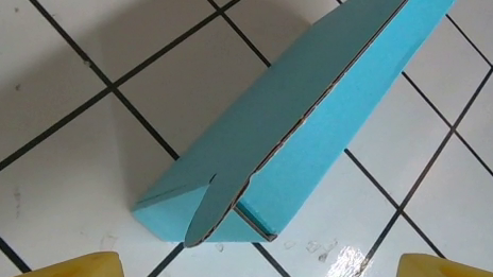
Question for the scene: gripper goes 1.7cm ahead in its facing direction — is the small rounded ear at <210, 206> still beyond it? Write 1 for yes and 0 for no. 1
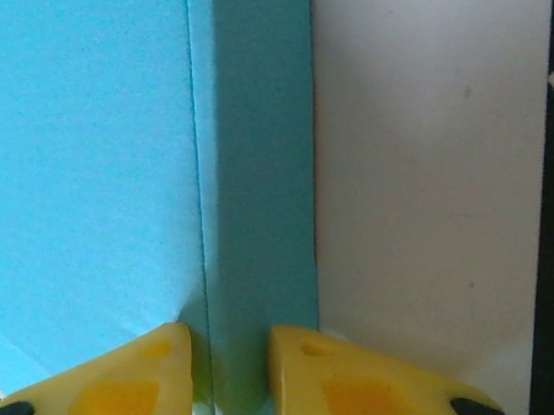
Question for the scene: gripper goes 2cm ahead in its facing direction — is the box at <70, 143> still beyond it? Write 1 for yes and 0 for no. 1
